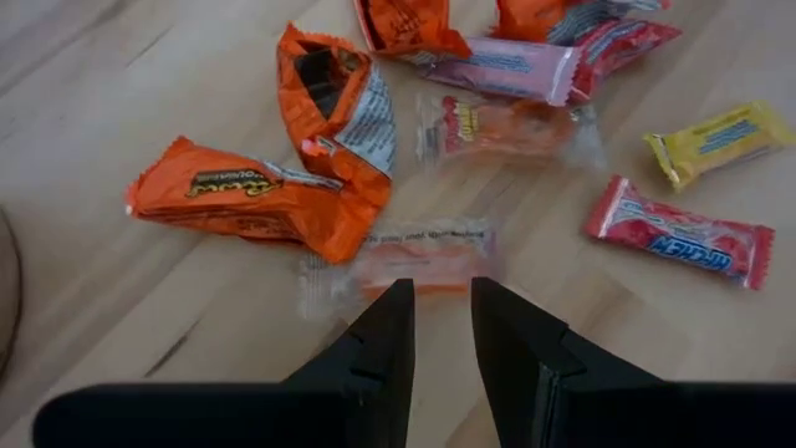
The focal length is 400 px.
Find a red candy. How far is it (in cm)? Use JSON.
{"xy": [626, 37], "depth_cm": 16.1}
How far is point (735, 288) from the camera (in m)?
0.15
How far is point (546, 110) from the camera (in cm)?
15.6
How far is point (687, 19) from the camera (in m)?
0.18
